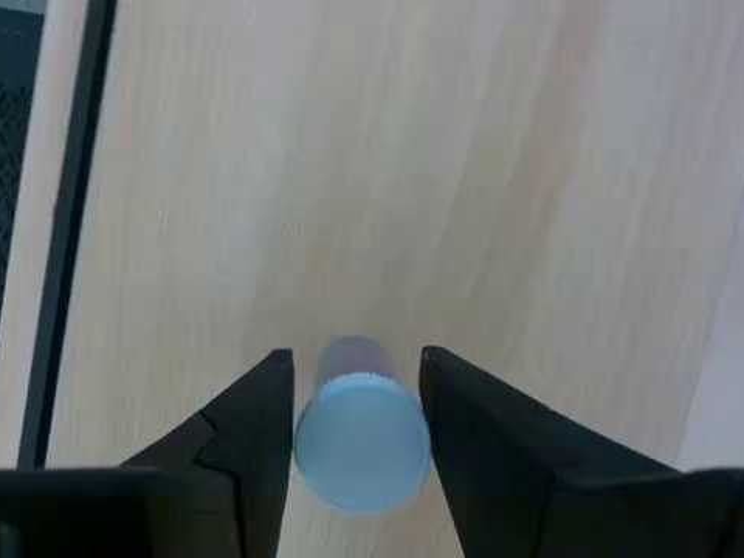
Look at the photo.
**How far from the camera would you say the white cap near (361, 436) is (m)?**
The white cap near (361, 436) sits about 0.092m away.

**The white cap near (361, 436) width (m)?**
I'd estimate 0.025m.

